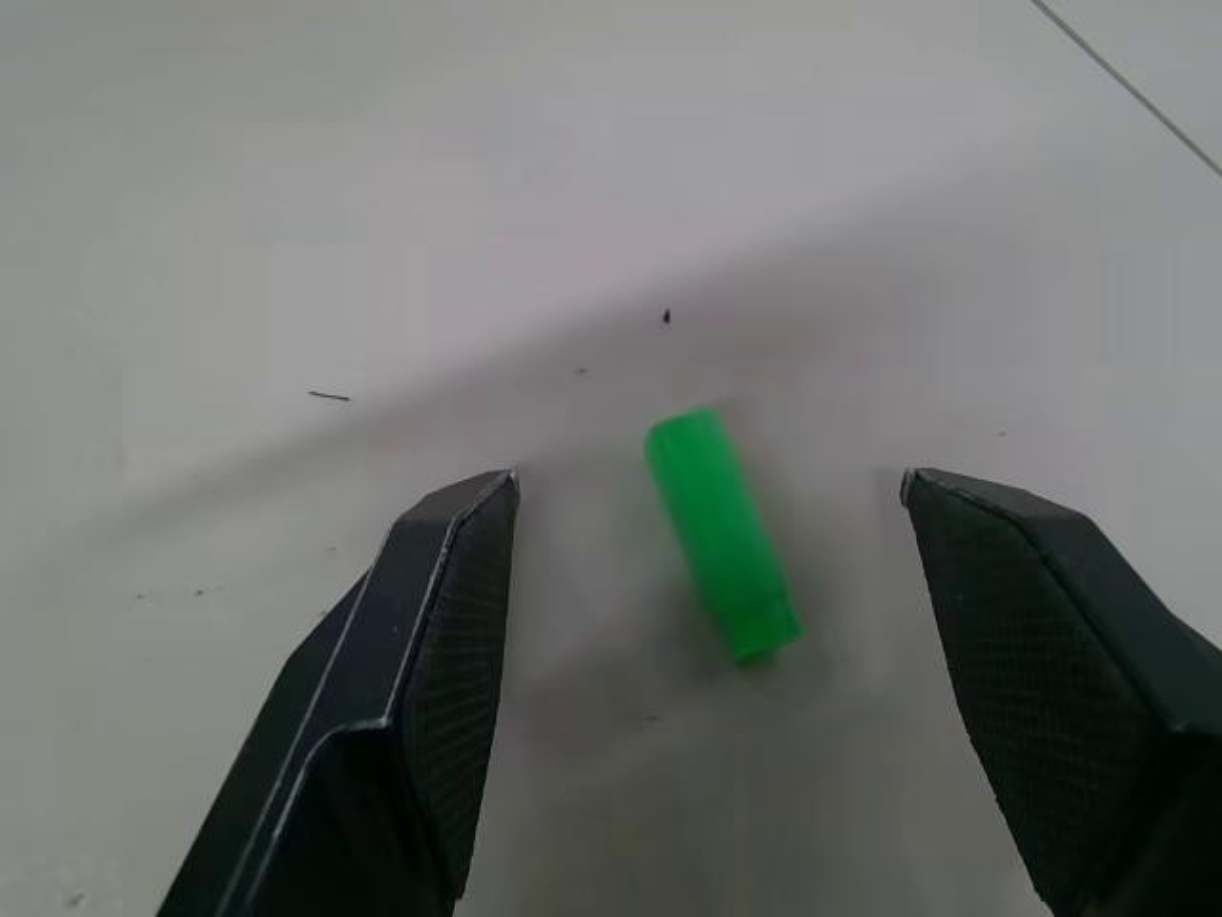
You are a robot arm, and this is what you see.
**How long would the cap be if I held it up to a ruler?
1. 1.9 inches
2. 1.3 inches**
2

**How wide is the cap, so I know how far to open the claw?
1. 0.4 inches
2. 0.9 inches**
1

